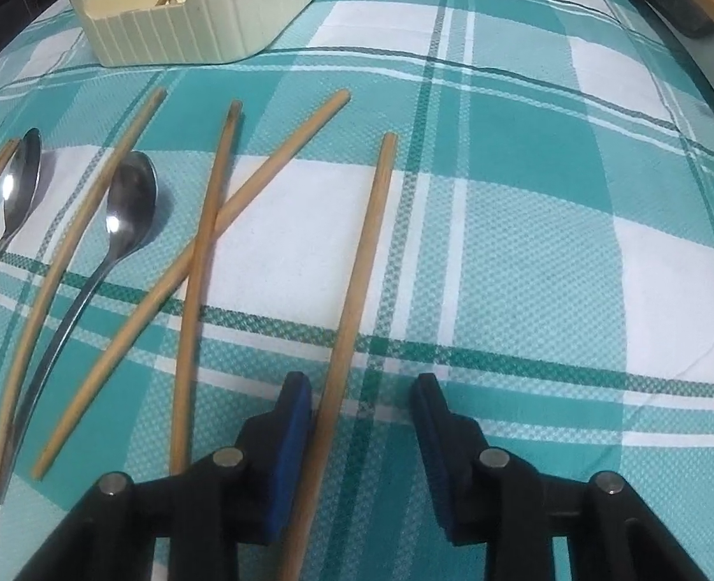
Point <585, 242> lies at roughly 0.145m from the camera.
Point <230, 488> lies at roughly 0.066m from the camera.
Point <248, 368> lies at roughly 0.128m from the camera.
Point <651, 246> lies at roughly 0.144m from the camera.
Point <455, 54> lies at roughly 0.201m from the camera.
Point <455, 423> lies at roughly 0.087m from the camera.
